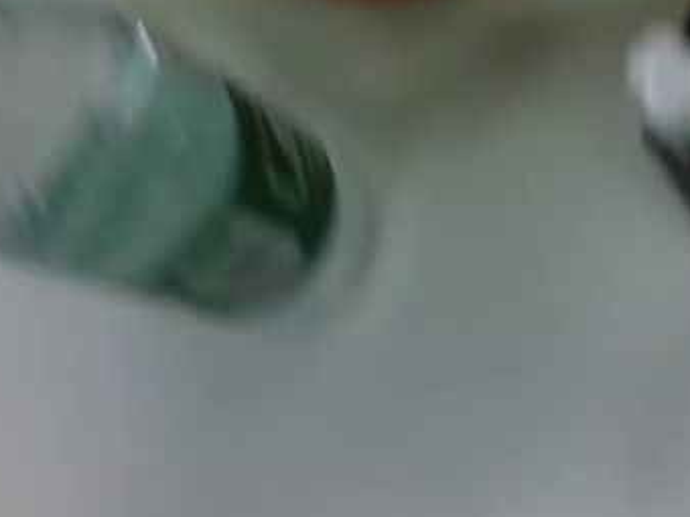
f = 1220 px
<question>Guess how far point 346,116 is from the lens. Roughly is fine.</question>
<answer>~14 inches</answer>
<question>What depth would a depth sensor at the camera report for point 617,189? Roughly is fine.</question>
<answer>~12 inches</answer>
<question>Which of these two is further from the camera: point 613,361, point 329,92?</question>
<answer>Point 329,92</answer>
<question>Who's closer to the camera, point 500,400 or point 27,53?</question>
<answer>Point 27,53</answer>
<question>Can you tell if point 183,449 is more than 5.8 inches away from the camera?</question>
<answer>Yes</answer>
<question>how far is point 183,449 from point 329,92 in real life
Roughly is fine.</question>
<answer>~4 inches</answer>
